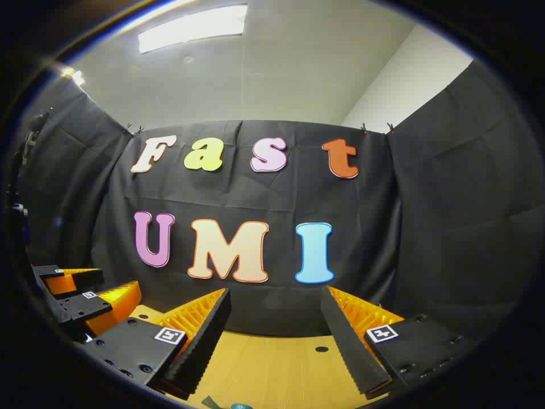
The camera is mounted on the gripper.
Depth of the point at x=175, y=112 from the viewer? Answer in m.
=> 2.32 meters
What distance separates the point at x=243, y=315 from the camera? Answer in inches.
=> 28 inches
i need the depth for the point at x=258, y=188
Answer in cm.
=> 92 centimeters
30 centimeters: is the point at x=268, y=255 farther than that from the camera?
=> Yes
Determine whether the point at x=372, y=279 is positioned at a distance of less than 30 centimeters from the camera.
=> No
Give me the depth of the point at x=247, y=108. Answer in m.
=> 2.37 meters
